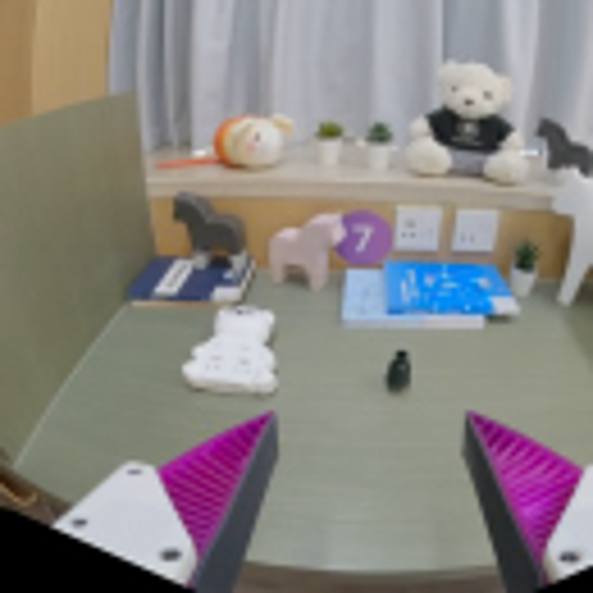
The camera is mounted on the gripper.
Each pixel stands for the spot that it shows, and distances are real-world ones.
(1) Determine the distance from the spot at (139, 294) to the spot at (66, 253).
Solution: ~7.6 in
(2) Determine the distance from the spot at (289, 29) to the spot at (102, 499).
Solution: ~45.9 in
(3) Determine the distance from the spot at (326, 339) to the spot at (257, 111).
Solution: ~29.3 in
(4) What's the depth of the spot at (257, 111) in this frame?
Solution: ~41.5 in
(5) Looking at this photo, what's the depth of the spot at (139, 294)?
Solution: ~28.7 in
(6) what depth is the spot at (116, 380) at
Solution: ~22.4 in
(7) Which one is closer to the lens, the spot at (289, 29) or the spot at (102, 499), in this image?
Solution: The spot at (102, 499)
